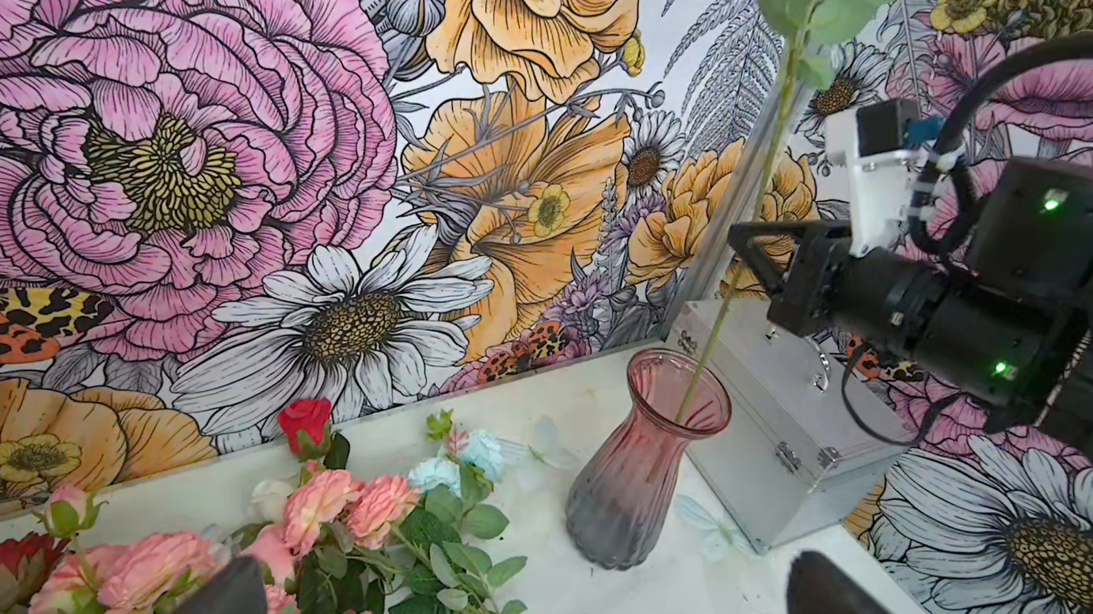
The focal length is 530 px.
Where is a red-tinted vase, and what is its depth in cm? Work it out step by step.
Location: (626, 484)
Edge pixels: (582, 553), (695, 364)
Size in the image = sqrt((695 - 582)**2 + (553 - 364)**2) = 220 px
True size ~ 22.3 cm
Depth = focal length * true size / size in the image = 530 * 22.3 / 220 = 53.7 cm
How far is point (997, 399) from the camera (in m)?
0.294
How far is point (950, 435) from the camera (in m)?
0.644
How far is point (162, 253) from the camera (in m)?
0.438
